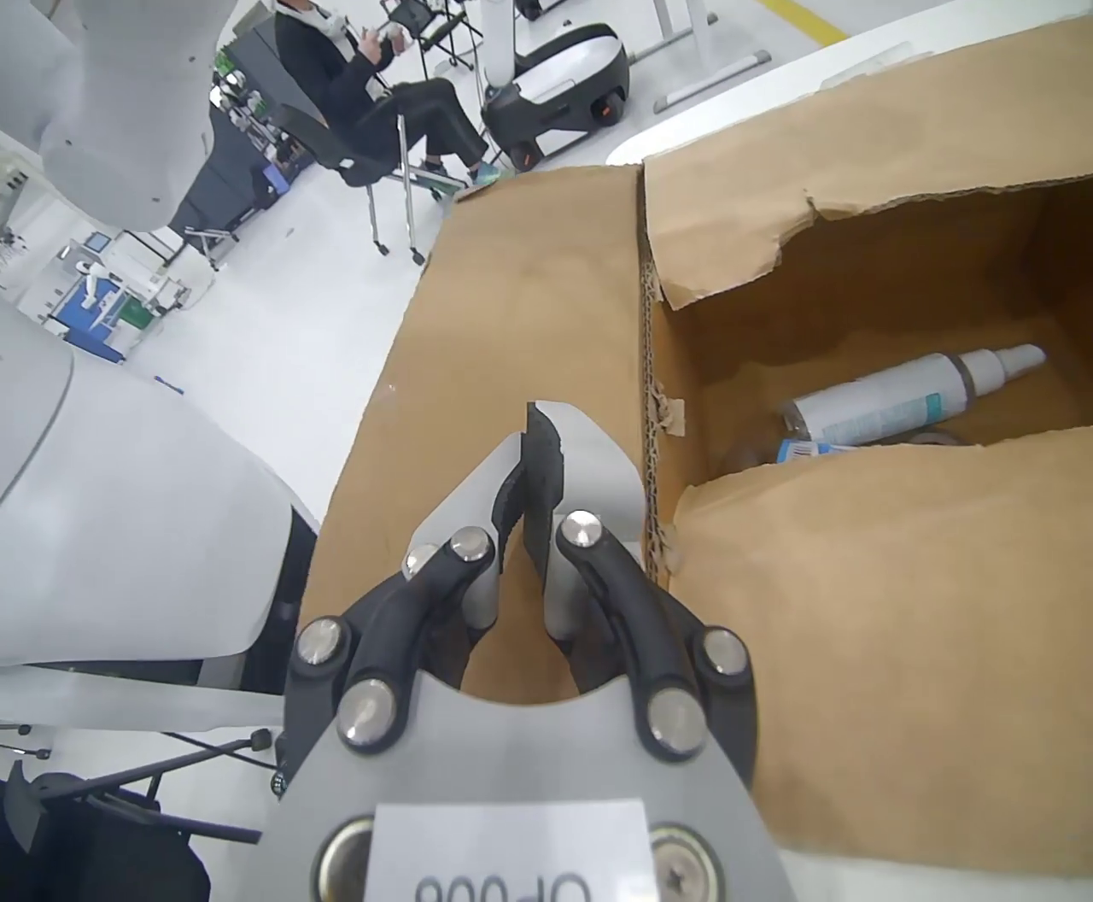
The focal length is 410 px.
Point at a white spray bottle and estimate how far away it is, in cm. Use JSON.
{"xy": [895, 396], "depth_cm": 22.3}
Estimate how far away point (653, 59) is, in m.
1.984
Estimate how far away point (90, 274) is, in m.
3.482
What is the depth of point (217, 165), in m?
3.584
